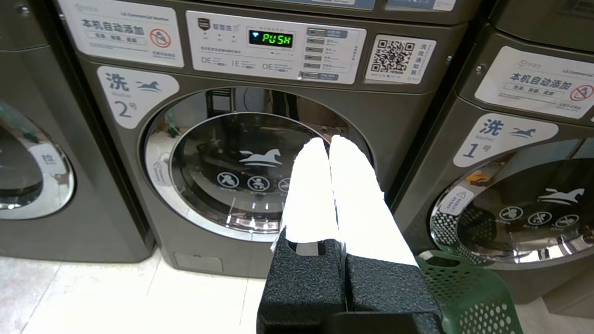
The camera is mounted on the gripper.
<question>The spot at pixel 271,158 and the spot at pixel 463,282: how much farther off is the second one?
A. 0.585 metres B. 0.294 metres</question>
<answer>B</answer>
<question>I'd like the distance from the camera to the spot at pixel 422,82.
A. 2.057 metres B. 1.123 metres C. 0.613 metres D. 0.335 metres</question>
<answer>C</answer>
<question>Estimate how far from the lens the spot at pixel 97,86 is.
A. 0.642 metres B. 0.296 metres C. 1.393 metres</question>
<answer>A</answer>
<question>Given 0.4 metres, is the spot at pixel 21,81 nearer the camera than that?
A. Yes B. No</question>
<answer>B</answer>
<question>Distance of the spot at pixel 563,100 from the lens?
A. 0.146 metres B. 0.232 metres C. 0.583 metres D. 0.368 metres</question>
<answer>C</answer>
